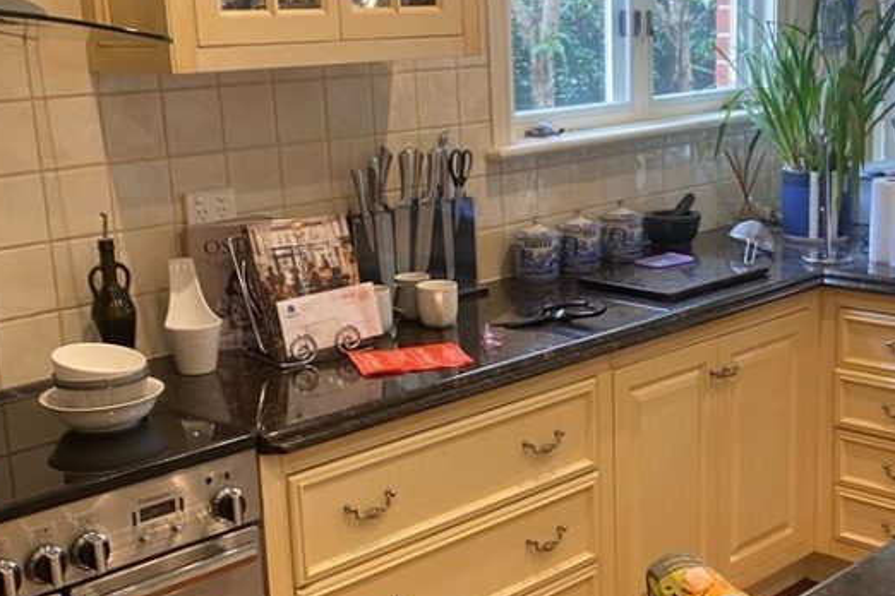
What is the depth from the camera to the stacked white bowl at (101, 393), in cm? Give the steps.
Edge pixels: (42, 392), (163, 392)
Actual span parallel to the image plane ~ 19.3 cm
Span in the image = 163 - 42 = 121 px
Focal length ~ 1350 px
Distance = focal length * actual span / span in the image = 1350 * 19.3 / 121 = 215.3 cm
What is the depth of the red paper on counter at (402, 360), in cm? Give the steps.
Edge pixels: (351, 365), (469, 354)
Actual span parallel to the image plane ~ 22.2 cm
Span in the image = sqrt((469 - 351)**2 + (365 - 354)**2) = 119 px
Distance = focal length * actual span / span in the image = 1350 * 22.2 / 119 = 251.8 cm
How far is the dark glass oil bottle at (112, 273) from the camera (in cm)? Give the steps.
Edge pixels: (103, 215), (117, 345)
Actual span parallel to the image plane ~ 24.0 cm
Span in the image = sqrt((117 - 103)**2 + (345 - 215)**2) = 131 px
Distance = focal length * actual span / span in the image = 1350 * 24.0 / 131 = 247.3 cm
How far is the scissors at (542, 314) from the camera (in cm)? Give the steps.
Edge pixels: (492, 323), (606, 308)
Actual span parallel to the image plane ~ 24.5 cm
Span in the image = sqrt((606 - 492)**2 + (323 - 308)**2) = 115 px
Distance = focal length * actual span / span in the image = 1350 * 24.5 / 115 = 287.6 cm
